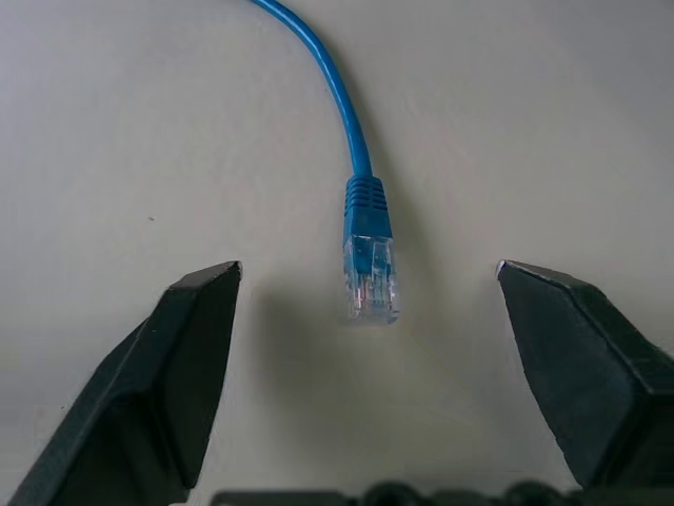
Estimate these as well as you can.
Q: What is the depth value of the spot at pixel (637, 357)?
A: 62 millimetres.
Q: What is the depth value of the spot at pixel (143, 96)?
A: 141 millimetres.
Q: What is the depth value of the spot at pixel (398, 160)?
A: 127 millimetres.
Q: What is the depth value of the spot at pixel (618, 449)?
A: 63 millimetres.
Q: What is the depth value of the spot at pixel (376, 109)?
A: 136 millimetres.
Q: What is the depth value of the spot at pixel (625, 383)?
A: 61 millimetres.
